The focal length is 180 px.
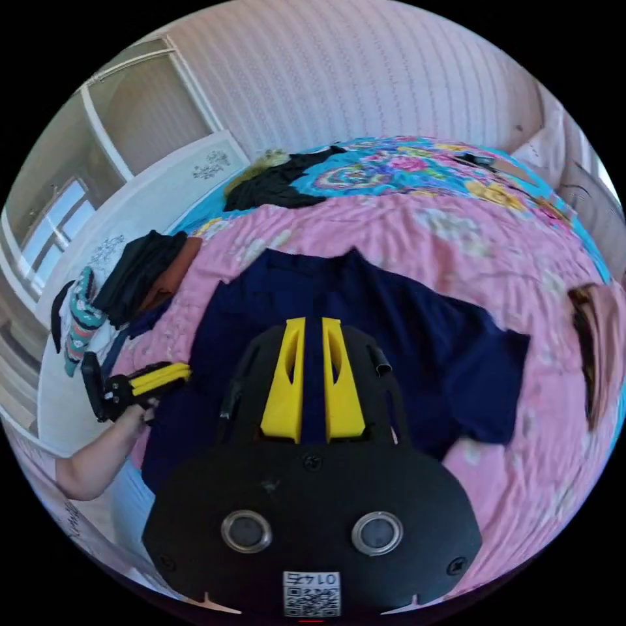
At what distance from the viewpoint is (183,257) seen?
1.678 feet

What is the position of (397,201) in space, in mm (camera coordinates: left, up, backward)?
(-210, 298, -377)

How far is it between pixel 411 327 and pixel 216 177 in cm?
171.2

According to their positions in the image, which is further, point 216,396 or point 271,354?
point 216,396

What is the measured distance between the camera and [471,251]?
236mm

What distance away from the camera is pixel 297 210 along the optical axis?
0.48 meters

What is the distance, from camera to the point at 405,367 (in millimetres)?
200

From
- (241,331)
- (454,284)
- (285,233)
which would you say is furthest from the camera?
(285,233)

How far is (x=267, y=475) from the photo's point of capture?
4.0 centimetres

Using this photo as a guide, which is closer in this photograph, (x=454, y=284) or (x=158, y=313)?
(x=454, y=284)

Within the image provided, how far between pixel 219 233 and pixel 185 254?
0.15 m

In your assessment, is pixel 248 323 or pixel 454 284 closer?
pixel 454 284

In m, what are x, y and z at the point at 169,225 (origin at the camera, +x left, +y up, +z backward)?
(0.965, 0.627, -0.895)

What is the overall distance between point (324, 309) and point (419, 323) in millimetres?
137

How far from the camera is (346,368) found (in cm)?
8.1

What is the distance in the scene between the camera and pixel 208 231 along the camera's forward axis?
651 mm

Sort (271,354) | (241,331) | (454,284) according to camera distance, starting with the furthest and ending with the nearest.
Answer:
1. (241,331)
2. (454,284)
3. (271,354)

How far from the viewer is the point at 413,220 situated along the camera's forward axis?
0.31m

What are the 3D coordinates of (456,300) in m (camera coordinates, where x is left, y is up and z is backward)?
(-0.202, 0.028, -0.214)

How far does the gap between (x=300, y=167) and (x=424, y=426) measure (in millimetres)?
1072

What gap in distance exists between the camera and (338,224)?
372mm

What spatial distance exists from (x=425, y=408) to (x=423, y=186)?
57.6 centimetres

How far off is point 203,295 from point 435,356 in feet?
1.59
